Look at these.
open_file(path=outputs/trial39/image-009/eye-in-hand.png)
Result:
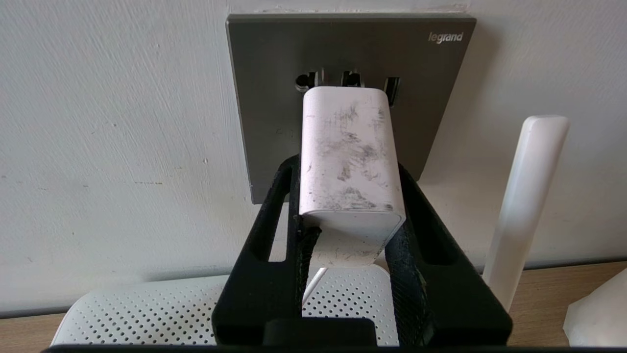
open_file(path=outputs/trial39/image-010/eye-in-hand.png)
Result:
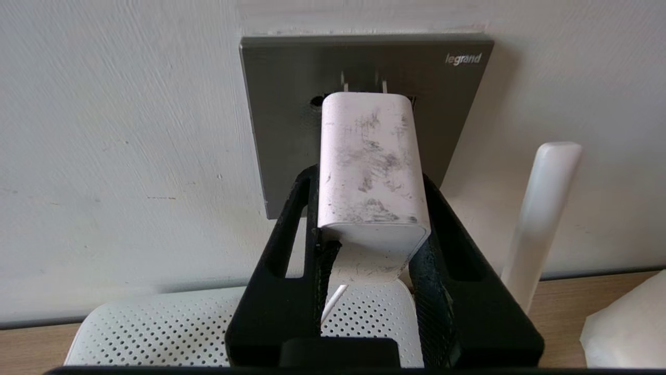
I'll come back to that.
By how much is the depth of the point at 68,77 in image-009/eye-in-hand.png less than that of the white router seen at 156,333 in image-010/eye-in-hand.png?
0.081 m.
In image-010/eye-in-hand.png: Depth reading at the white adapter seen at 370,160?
0.101 m.
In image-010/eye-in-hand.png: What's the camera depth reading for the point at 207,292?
0.223 m.
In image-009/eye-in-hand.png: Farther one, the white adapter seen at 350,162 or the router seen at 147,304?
The router.
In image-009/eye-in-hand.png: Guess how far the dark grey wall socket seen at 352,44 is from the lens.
0.115 m.
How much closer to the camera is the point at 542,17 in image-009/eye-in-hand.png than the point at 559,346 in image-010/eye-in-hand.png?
0.119 m.
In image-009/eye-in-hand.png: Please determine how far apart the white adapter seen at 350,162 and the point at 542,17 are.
0.102 m.
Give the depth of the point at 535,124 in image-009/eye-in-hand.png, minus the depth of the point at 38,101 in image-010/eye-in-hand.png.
-0.024 m.
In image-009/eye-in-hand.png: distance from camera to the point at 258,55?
0.114 m.
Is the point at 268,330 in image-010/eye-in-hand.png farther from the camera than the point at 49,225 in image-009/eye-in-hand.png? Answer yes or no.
No.
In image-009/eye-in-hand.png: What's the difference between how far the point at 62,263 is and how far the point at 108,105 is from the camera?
0.070 m.
